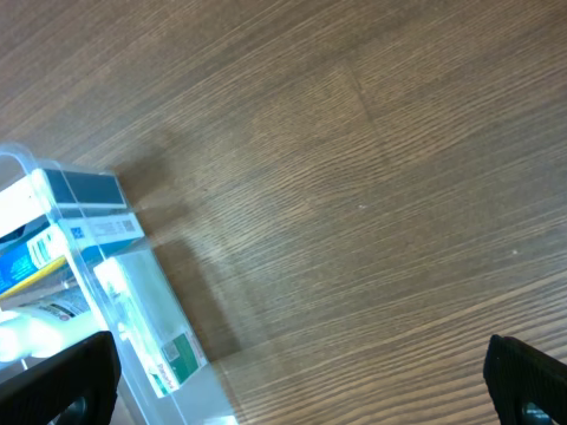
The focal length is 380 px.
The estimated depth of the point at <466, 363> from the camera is 29.3 cm.
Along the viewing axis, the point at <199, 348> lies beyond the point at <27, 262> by 5.4 cm.
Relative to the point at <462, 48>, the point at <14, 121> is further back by 13.2 cm.
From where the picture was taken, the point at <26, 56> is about 40.5 cm away.
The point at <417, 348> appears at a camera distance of 30.3 cm.
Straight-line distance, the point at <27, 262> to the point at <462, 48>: 36.9 cm.
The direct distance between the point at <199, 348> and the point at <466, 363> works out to 23.1 cm.
